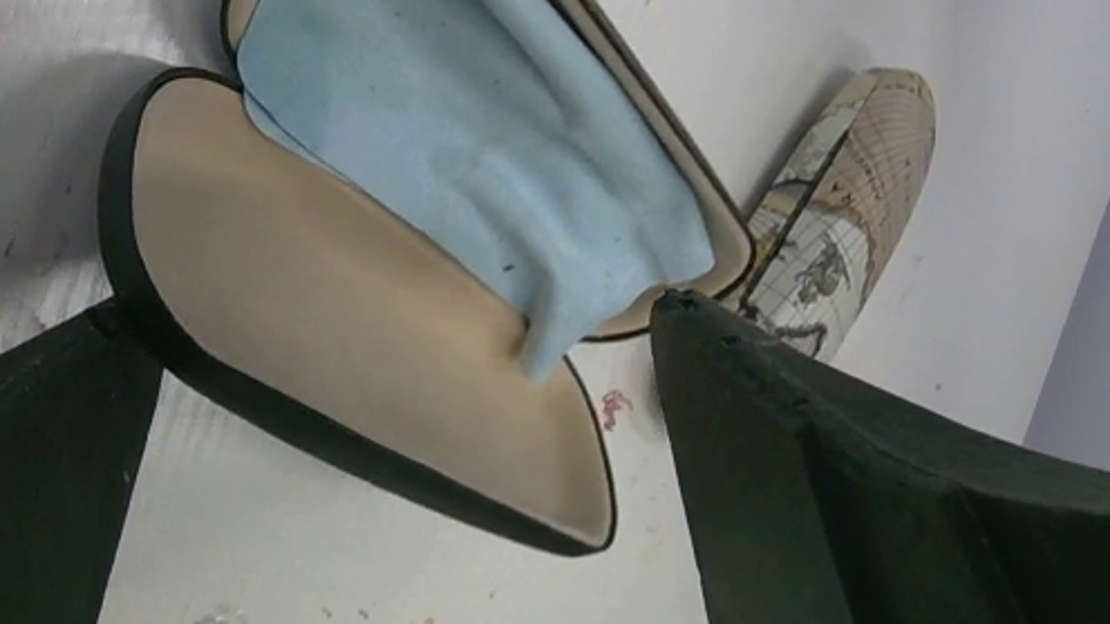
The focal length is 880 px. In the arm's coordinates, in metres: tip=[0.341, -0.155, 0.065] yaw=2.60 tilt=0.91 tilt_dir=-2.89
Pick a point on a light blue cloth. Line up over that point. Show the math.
Light blue cloth: pixel (406, 57)
Where the gripper would land: (312, 265)
Offset right in the image: about 0.028 m
Offset up in the image: about 0.038 m
Image right, in the arm's axes = (cos(yaw), sin(yaw)) = (cos(2.60), sin(2.60)) = (-0.857, 0.516)
Image up, in the arm's axes = (-sin(yaw), cos(yaw)) = (-0.516, -0.857)
Move = offset right * image right + offset up * image up = 0.028 * (-0.857, 0.516) + 0.038 * (-0.516, -0.857) = (-0.044, -0.018) m
New position = tip + move = (0.341, -0.155) + (-0.044, -0.018) = (0.297, -0.173) m
Length of the move = sqrt((-0.044)^2 + (-0.018)^2) = 0.048 m
Lined up to begin with (within 0.02 m)? 0.048 >= 0.02, so no
